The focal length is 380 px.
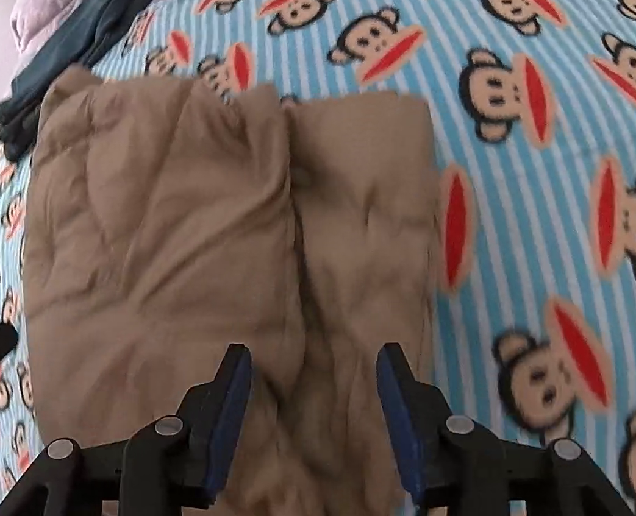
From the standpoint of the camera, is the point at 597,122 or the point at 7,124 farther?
the point at 7,124

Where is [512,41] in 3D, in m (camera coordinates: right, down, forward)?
(0.140, -0.155, 0.206)

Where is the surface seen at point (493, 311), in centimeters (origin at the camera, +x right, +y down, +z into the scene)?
(9.6, 2.9, 18.5)

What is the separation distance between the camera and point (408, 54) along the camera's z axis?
23.2 cm

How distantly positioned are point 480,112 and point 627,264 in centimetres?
13.0

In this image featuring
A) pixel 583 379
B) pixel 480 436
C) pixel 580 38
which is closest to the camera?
pixel 480 436

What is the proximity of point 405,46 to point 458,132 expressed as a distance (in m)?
0.08

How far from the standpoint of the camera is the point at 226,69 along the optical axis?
0.29 metres

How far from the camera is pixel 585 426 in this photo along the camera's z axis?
5.95 inches

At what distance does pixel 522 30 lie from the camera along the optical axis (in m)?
0.20

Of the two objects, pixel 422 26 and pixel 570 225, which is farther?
pixel 422 26

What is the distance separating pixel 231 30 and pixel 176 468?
0.36 metres

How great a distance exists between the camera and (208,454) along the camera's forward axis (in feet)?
0.22

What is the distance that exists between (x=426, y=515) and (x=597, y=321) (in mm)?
148

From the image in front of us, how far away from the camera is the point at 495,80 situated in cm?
20.5

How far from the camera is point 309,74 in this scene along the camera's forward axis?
0.848 ft

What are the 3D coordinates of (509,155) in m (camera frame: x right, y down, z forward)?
(0.115, -0.062, 0.196)

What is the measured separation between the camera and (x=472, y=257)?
0.19 meters

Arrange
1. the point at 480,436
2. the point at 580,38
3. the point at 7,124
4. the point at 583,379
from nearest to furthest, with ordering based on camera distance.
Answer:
1. the point at 480,436
2. the point at 583,379
3. the point at 580,38
4. the point at 7,124

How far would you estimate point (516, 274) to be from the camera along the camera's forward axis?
0.602 feet

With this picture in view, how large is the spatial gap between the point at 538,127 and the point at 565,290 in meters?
0.10

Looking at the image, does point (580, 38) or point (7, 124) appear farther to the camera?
point (7, 124)

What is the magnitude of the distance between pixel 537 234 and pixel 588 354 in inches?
2.94
